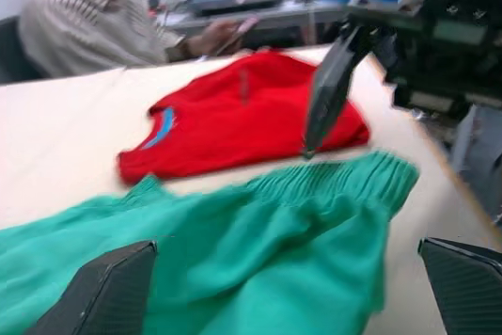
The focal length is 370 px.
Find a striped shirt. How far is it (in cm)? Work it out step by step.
Pixel: (72, 36)
Edge pixels: (20, 36), (178, 36)
Apparent size = 178 - 20 = 158 px
Real size ≈ 37.0 cm
Depth = focal length · real size / apparent size = 370 · 37.0 / 158 = 86.6 cm
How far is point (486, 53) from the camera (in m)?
0.158
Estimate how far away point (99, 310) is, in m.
0.065
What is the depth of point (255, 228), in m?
0.170
